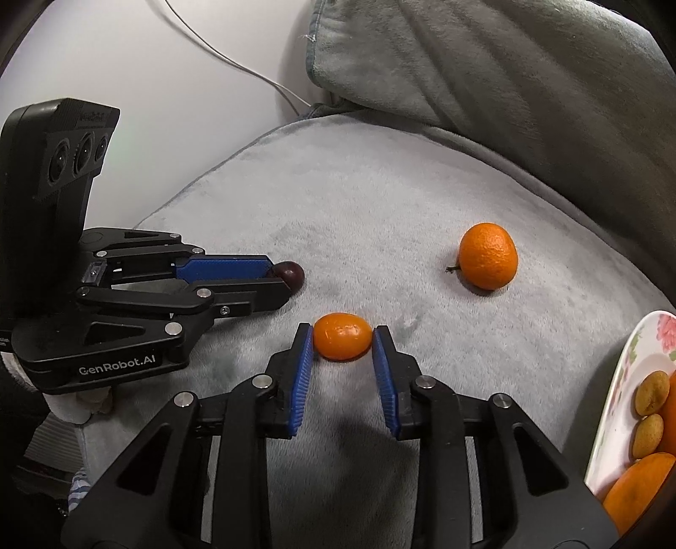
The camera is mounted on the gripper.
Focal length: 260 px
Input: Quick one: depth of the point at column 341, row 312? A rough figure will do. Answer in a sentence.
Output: The estimated depth of the point at column 341, row 312 from the camera is 6 in.
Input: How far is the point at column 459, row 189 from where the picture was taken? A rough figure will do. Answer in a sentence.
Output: The point at column 459, row 189 sits 7 in from the camera.
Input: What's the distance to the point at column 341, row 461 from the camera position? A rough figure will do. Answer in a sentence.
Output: In this image, the depth of the point at column 341, row 461 is roughly 4 in.
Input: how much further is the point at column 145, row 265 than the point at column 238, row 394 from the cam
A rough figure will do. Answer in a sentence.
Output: The range offset of the point at column 145, row 265 beyond the point at column 238, row 394 is 2 in.
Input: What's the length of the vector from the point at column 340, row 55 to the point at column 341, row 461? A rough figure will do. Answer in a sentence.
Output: Taking depth into account, the point at column 340, row 55 and the point at column 341, row 461 are 14 in apart.
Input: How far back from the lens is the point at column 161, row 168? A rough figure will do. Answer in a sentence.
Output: The camera sees the point at column 161, row 168 at a depth of 9 in.
